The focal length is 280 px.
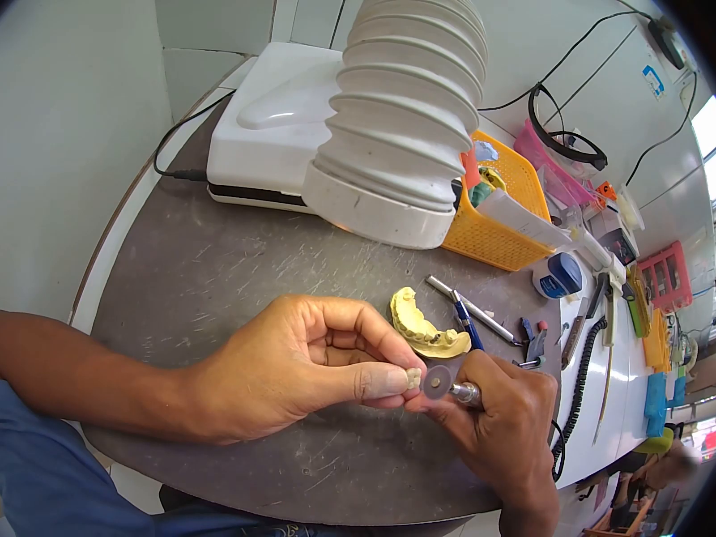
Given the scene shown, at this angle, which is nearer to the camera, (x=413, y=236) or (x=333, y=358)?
(x=333, y=358)

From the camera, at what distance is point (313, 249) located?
21.7 centimetres

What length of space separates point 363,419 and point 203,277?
16.0 centimetres

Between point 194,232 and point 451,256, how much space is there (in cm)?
23.2

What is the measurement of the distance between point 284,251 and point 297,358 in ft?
0.339

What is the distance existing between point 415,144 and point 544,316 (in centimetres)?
31.1

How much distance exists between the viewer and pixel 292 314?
0.141 meters

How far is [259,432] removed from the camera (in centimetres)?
10.4

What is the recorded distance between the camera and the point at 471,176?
0.204 metres

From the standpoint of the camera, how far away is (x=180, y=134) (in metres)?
0.215

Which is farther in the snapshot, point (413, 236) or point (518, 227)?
point (413, 236)

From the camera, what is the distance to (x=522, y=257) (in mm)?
246

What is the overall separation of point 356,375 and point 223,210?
16.8 cm

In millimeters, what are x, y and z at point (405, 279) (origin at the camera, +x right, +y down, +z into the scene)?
(40, 10, 233)

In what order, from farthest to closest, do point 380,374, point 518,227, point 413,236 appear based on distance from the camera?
point 413,236 → point 518,227 → point 380,374

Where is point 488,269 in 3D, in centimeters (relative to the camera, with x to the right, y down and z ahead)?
(14.0, 0.0, 27.0)

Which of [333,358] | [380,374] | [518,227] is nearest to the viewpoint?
[380,374]

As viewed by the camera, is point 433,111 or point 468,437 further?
point 468,437

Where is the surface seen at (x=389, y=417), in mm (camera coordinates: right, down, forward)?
(27, 113, 188)

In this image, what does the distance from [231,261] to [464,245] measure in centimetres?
20.4

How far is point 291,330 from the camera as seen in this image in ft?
0.452

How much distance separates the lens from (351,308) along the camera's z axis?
0.153 metres

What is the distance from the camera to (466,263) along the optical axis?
10.34 inches
